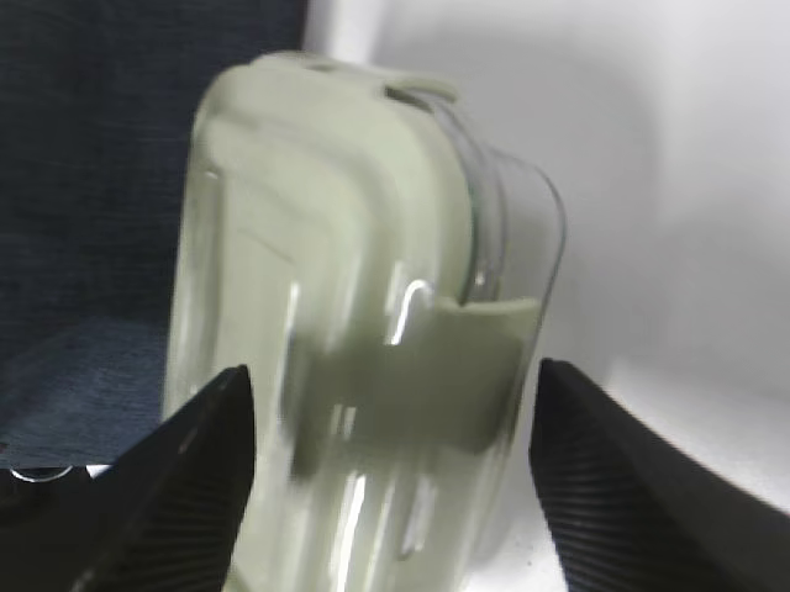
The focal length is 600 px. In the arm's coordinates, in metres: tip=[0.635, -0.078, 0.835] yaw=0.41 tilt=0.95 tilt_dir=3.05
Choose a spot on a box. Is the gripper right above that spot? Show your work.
Box: at (359, 307)
Spot straight below the gripper: (391, 400)
Gap right in the image ~ 0.010 m, ignoring height (the point only appears left of the landing spot because of the viewpoint)
Gap up in the image ~ 0.021 m
Image right, in the arm's axes = (cos(yaw), sin(yaw)) = (cos(0.41), sin(0.41)) = (0.917, 0.399)
Image up, in the arm's axes = (-sin(yaw), cos(yaw)) = (-0.399, 0.917)
Move = gap right * image right + gap up * image up = 0.010 * (0.917, 0.399) + 0.021 * (-0.399, 0.917) = (0.001, 0.023) m
Target = tip + move = (0.635, -0.078) + (0.001, 0.023) = (0.636, -0.055) m
Length of the move = sqrt(0.001**2 + 0.023**2) = 0.023 m
Lined up (within 0.02 m)? 0.023 >= 0.02, so no
